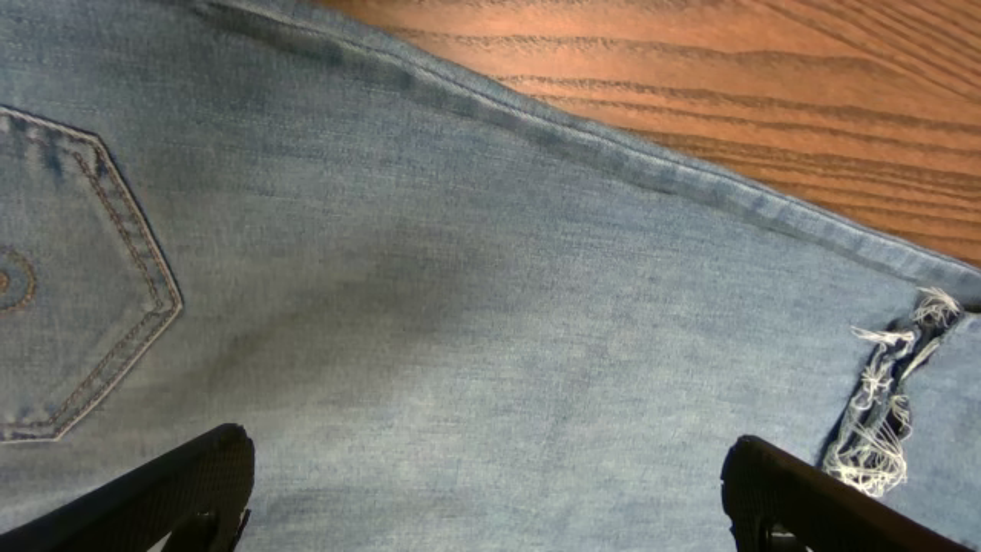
1. If I add a logo on one half, which half makes it overlap the pocket, left or right?
left
2. Which vertical edge of the frame is the closest one to the pocket, right or left?
left
